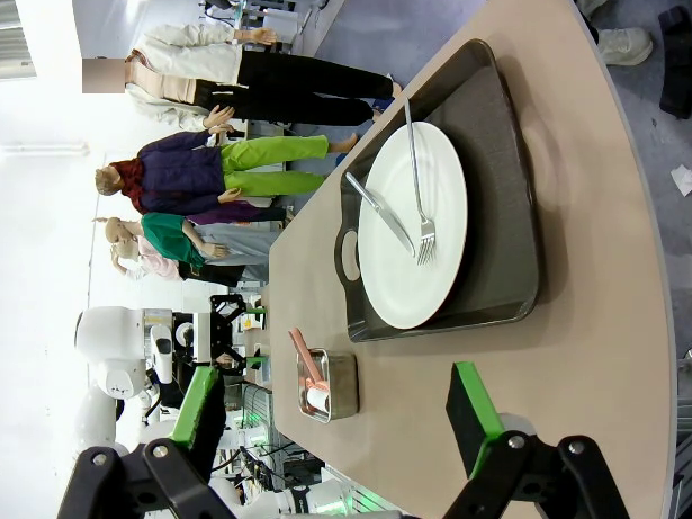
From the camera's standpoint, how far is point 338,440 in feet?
2.408

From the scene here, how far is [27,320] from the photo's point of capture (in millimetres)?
3349

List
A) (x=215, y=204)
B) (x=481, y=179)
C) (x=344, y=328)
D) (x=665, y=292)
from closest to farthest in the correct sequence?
(x=665, y=292) < (x=481, y=179) < (x=344, y=328) < (x=215, y=204)

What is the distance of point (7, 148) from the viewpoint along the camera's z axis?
140.17 inches

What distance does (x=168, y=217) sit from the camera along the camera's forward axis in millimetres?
2279

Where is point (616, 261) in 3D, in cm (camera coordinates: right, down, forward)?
(20.5, 0.1, 26.3)

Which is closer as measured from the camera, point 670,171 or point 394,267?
point 394,267

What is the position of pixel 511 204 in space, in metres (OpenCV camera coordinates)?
(0.157, -0.053, 0.366)

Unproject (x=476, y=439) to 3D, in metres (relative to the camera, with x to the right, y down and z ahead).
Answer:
(0.037, 0.050, 0.103)

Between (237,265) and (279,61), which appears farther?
(237,265)

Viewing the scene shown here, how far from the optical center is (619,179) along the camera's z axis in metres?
0.260

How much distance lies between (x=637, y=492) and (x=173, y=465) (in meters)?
0.313

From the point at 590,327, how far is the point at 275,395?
1087 mm

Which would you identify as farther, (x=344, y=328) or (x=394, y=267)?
(x=344, y=328)

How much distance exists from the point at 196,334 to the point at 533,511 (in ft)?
1.639

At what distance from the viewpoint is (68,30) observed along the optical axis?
2.554 m

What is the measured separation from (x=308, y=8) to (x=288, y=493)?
168.72 inches

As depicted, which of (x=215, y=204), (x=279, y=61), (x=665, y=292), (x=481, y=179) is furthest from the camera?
(x=215, y=204)

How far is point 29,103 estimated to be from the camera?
3250 millimetres

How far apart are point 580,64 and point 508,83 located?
95 mm

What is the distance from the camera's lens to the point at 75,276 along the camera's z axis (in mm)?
3703

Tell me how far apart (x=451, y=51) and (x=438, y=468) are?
51.7cm

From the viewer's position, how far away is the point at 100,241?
389.3 cm
